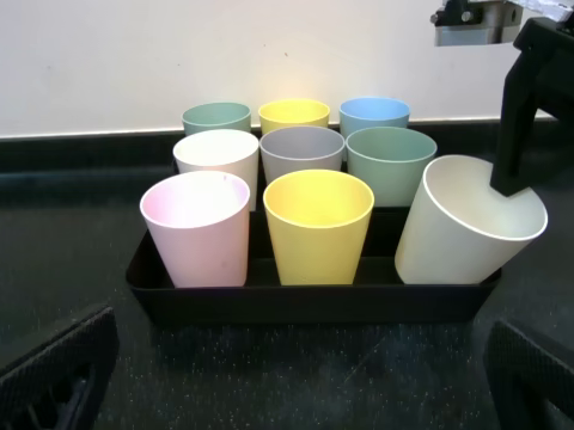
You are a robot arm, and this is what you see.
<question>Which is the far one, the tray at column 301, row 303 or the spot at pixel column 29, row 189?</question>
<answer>the spot at pixel column 29, row 189</answer>
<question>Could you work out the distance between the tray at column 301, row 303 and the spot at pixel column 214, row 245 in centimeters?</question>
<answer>7.4 centimeters</answer>
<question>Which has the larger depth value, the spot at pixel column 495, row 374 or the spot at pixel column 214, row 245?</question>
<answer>the spot at pixel column 214, row 245</answer>
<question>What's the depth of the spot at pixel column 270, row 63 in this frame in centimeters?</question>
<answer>47.5 centimeters</answer>
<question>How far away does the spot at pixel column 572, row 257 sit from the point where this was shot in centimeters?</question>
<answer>33.5 centimeters</answer>
